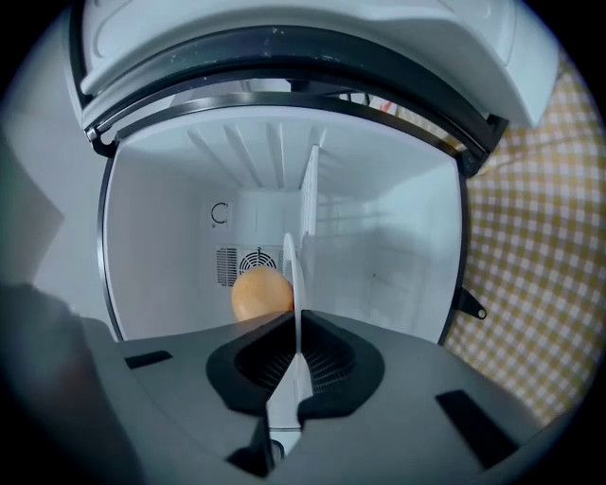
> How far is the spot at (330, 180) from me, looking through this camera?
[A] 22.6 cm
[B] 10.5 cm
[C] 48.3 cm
A
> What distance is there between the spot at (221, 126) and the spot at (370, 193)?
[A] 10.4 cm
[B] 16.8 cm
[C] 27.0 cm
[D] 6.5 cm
C
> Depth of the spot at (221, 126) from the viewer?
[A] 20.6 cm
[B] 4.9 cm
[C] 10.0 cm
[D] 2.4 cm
C
